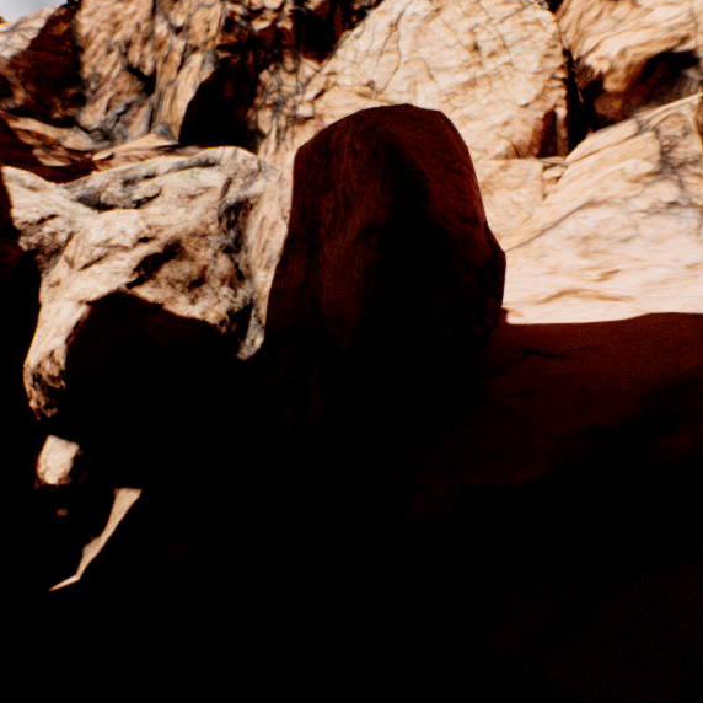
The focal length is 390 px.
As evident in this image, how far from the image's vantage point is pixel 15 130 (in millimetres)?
15841

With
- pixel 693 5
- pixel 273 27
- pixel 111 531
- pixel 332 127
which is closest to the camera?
pixel 332 127

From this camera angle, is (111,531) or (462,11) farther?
(462,11)

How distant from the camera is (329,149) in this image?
4.90 metres

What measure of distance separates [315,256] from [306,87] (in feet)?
47.3

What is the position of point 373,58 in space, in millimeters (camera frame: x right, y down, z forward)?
(873, -12310, 16282)

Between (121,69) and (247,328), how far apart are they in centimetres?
1969

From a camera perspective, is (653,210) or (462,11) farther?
(462,11)

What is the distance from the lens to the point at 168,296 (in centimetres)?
554

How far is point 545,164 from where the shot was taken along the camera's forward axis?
517 inches

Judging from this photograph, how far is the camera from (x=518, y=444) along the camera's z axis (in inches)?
150

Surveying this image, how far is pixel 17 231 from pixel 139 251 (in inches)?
171

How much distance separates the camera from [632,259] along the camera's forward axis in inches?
309

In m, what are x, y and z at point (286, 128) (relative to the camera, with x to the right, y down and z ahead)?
(-2.48, -8.52, 14.78)

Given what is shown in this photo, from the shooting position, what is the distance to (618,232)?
9074 mm

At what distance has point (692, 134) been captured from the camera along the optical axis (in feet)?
34.2

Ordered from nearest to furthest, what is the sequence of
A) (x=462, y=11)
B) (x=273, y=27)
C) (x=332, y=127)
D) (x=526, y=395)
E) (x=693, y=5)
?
(x=526, y=395) < (x=332, y=127) < (x=693, y=5) < (x=273, y=27) < (x=462, y=11)

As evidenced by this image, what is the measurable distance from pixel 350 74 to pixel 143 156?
8.96m

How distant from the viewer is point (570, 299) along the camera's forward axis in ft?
21.1

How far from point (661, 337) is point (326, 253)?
4162 mm

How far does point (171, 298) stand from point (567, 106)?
16586mm

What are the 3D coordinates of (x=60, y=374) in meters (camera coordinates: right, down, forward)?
(-3.80, 0.28, 5.06)

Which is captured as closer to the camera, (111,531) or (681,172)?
(111,531)
